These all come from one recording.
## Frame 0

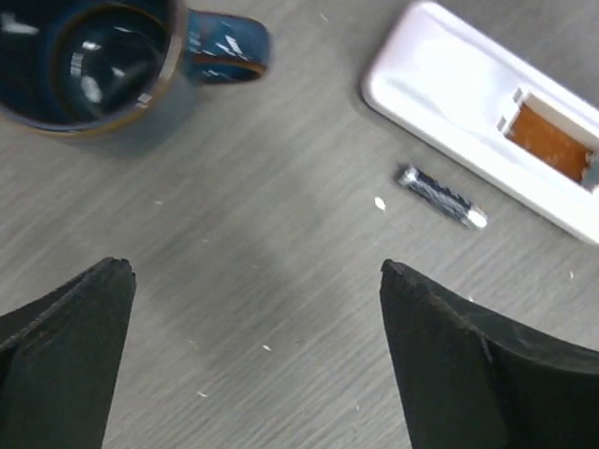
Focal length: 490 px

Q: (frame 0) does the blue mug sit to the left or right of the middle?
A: left
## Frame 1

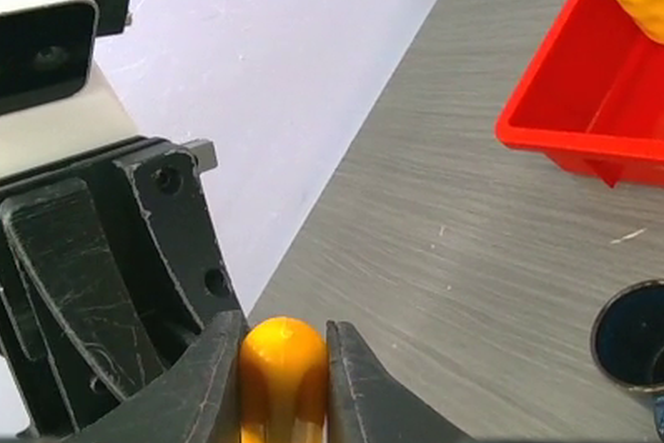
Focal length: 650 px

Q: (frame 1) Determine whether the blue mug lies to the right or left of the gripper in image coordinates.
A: right
